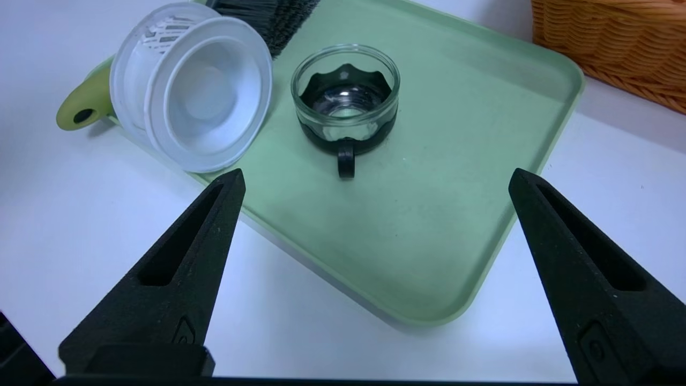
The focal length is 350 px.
Measured side to side, is the cup at (346, 79) larger than 200 millimeters? No.
Depth to the cup at (346, 79), please. Answer in millimeters. Number only. 279
